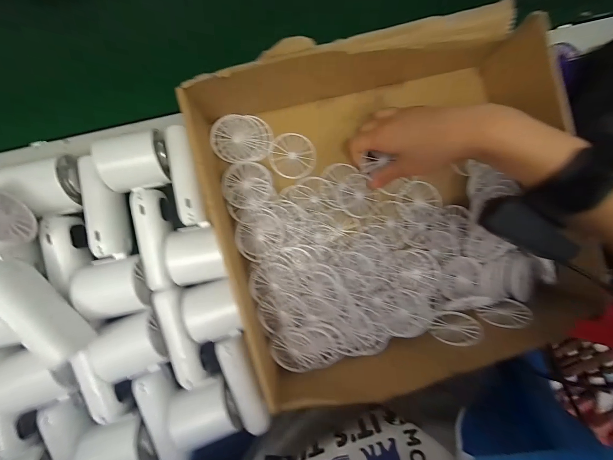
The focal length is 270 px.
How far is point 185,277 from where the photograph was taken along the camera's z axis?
0.854 feet

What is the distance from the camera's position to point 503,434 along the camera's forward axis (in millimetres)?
227

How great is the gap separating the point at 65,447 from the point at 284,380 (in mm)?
205

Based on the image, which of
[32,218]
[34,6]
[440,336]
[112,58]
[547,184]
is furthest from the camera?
[112,58]

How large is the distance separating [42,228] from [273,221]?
209mm

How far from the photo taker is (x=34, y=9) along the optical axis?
1.783 feet

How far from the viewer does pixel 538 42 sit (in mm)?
257

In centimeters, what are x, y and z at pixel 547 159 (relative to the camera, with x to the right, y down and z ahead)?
(17.8, -5.2, 19.6)

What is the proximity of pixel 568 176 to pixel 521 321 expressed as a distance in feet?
0.549

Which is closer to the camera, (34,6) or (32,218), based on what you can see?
(32,218)

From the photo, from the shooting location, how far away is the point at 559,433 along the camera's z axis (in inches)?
8.01

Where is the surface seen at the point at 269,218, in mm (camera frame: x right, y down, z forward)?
(-40, -13, 285)

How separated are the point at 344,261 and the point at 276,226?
0.274 feet

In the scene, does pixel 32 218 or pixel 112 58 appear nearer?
pixel 32 218

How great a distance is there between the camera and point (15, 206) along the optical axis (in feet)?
0.766

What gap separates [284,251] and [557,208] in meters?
0.238

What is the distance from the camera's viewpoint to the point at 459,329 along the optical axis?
29.2 cm

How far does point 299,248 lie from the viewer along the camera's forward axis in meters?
0.291

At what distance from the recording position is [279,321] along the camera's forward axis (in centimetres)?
29.2

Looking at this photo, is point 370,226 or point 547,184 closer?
point 547,184

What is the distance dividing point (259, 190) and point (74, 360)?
23.5 cm

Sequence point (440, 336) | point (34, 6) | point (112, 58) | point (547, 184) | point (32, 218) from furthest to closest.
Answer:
point (112, 58)
point (34, 6)
point (440, 336)
point (32, 218)
point (547, 184)

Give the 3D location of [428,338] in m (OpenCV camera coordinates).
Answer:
(0.133, 0.118, 0.289)
